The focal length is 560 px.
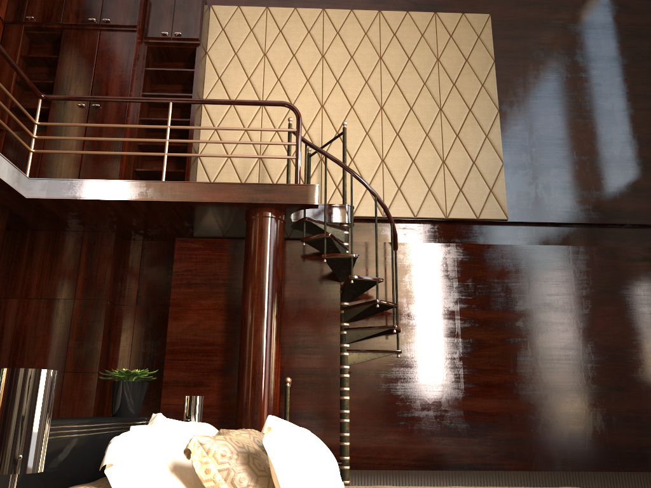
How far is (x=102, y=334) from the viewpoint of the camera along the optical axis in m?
4.74

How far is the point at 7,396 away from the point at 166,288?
4.20 metres

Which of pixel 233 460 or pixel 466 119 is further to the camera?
pixel 466 119

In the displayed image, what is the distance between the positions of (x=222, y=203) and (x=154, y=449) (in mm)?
3009

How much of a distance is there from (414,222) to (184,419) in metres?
3.34

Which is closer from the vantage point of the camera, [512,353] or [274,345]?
[274,345]

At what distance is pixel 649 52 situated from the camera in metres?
6.06

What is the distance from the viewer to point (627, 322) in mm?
4605

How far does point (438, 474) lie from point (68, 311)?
3.43 m

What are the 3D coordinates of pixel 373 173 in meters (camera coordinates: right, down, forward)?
(0.47, -0.69, 5.51)

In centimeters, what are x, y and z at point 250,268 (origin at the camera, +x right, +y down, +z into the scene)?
(-57, 18, 426)

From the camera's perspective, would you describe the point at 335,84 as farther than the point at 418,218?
Yes

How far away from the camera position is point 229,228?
487 centimetres

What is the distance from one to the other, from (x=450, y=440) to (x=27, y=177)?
3.77 metres

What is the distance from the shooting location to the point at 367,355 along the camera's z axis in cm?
444

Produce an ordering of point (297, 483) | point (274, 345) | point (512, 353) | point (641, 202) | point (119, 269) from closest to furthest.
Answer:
1. point (297, 483)
2. point (274, 345)
3. point (512, 353)
4. point (119, 269)
5. point (641, 202)

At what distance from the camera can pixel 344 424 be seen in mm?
4279

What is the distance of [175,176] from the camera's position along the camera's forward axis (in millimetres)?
5316

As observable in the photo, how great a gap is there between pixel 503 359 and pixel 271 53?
3.78 m

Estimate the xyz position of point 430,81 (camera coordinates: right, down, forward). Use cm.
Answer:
(109, -168, 583)

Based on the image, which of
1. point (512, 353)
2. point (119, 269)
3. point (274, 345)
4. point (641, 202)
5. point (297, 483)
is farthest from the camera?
point (641, 202)

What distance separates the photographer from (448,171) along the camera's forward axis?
555 centimetres

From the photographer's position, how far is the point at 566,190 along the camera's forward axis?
557 centimetres
